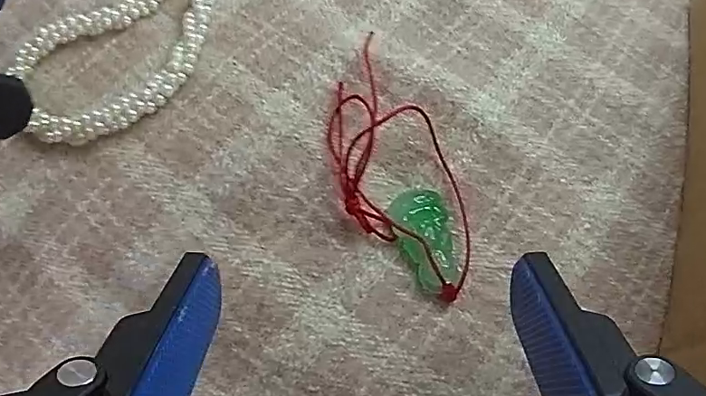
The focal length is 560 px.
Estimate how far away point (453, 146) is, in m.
0.164
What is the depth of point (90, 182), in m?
0.151
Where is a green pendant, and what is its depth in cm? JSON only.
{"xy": [420, 209], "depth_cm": 15.3}
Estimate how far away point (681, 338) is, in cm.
12.6
